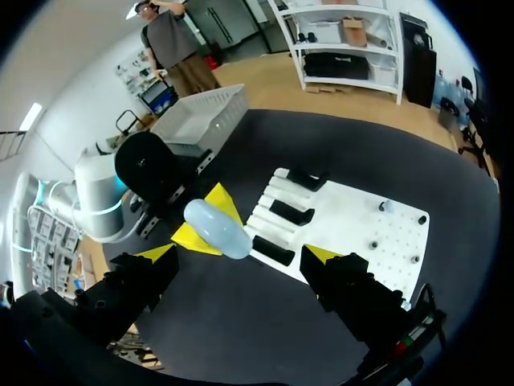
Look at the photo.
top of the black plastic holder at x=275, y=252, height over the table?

roughly 4.4 cm

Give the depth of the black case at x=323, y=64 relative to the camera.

roughly 130.2 cm

